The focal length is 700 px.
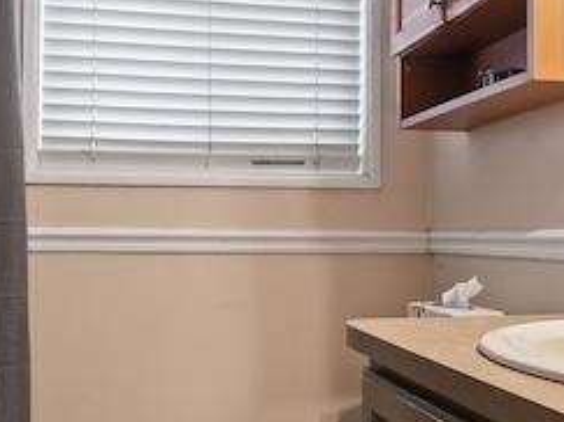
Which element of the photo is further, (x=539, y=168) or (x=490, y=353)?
(x=539, y=168)

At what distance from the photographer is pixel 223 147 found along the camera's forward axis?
2082 millimetres

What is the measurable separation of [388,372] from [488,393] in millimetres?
328

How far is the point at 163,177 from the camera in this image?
200cm

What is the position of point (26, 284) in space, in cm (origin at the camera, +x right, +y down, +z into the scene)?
(-64, 19, 179)

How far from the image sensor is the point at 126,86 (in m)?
2.04

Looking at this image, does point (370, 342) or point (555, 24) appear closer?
point (370, 342)

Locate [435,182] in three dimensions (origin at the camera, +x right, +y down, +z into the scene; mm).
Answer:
(478, -86, 2162)

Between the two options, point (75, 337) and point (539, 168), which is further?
point (75, 337)

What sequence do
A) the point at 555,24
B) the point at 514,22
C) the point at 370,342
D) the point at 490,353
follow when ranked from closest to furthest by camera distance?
the point at 490,353 → the point at 370,342 → the point at 555,24 → the point at 514,22

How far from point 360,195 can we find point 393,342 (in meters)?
1.24

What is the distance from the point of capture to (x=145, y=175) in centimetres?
200

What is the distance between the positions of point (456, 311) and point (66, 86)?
124 centimetres

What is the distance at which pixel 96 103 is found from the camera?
2.02 metres

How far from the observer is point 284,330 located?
2046 mm

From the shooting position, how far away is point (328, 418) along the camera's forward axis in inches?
81.1

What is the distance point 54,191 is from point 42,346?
430mm

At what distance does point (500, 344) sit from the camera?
81 centimetres

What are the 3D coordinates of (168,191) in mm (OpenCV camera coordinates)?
(-321, -52, 2011)

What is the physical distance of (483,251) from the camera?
1828mm

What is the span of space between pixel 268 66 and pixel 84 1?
1.80 ft

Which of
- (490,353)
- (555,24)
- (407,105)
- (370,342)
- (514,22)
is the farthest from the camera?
(407,105)

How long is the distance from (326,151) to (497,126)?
1.84 feet
